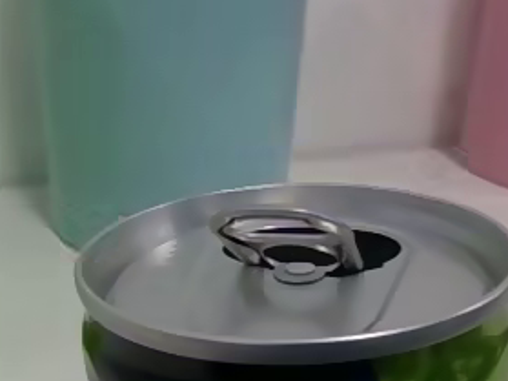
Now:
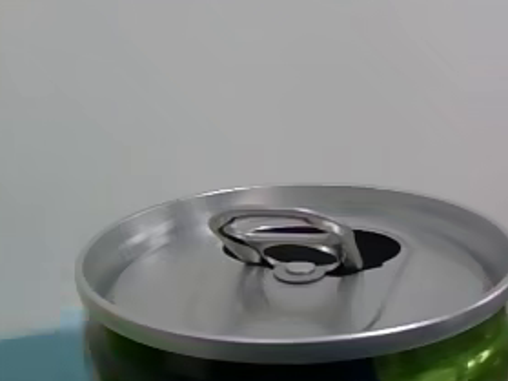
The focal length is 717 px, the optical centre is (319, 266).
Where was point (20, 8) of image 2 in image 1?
out of view
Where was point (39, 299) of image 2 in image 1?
out of view
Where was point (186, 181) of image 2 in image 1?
out of view
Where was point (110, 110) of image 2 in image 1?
out of view
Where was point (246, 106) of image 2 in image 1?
out of view
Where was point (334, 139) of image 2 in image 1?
out of view
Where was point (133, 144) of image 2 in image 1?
out of view
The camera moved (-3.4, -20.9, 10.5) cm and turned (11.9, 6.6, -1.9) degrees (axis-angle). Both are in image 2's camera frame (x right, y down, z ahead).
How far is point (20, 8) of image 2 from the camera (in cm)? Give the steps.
In image 1: out of view, so can't triangulate
Depth ≈ 32.4 cm
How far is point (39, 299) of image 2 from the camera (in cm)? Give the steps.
In image 1: out of view, so can't triangulate
Depth ≈ 36.7 cm
